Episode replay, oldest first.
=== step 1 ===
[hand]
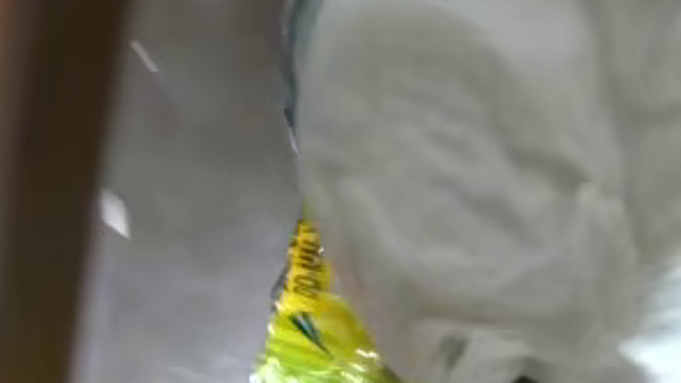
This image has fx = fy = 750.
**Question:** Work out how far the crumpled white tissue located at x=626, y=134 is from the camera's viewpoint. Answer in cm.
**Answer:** around 11.6 cm

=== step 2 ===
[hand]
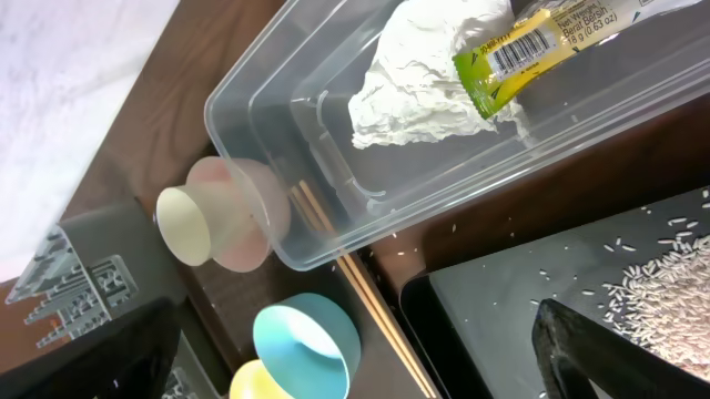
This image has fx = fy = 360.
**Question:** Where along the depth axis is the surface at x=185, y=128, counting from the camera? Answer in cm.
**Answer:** around 42.8 cm

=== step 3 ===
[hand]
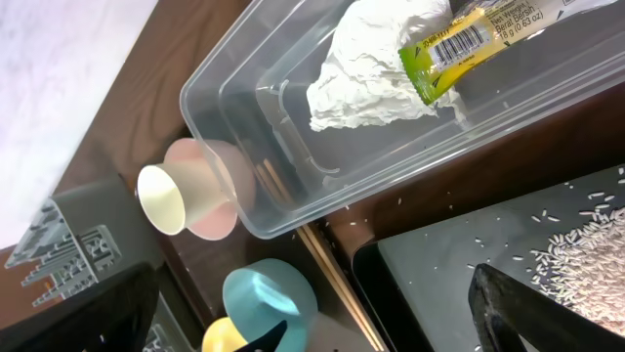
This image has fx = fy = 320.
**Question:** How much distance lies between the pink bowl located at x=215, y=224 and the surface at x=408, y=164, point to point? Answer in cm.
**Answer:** around 23.2 cm

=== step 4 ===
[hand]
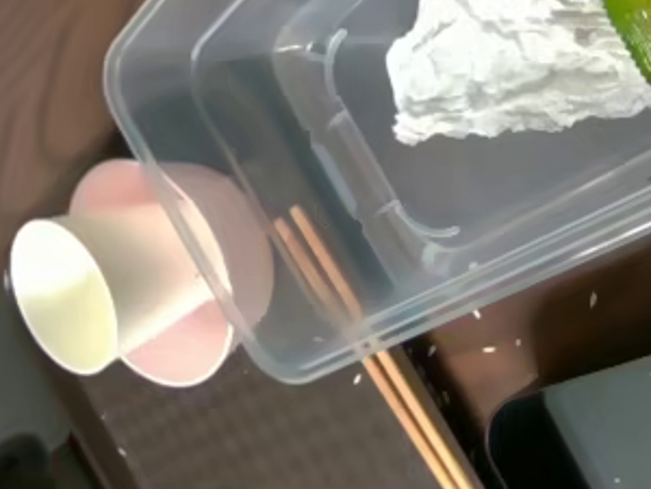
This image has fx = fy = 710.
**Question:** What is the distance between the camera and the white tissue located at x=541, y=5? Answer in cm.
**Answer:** around 23.1 cm

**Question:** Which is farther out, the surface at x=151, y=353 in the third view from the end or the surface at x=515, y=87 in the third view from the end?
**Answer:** the surface at x=515, y=87 in the third view from the end

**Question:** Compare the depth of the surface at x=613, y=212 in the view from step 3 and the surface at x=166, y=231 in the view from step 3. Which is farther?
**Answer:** the surface at x=166, y=231 in the view from step 3

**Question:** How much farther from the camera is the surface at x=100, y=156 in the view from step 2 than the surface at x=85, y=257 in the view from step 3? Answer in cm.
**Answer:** 10.2 cm

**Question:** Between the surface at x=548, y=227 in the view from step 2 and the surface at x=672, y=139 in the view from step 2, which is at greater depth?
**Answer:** the surface at x=548, y=227 in the view from step 2

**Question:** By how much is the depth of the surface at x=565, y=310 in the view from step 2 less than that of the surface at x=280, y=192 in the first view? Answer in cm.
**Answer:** 5.2 cm

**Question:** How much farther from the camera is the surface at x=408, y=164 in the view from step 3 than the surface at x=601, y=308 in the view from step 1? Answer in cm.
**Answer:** 14.4 cm

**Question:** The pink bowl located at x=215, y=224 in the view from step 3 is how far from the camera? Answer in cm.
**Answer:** around 37.2 cm

